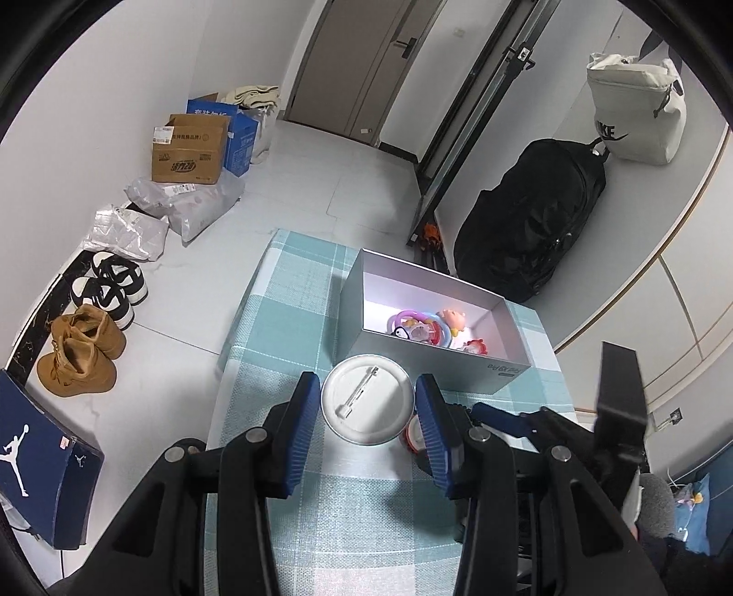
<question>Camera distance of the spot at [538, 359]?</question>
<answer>Maybe 35.8 centimetres.</answer>
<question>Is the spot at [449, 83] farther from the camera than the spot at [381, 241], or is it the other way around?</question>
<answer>That's the spot at [449, 83].</answer>
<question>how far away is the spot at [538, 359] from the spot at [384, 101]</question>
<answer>Around 232.8 centimetres.</answer>
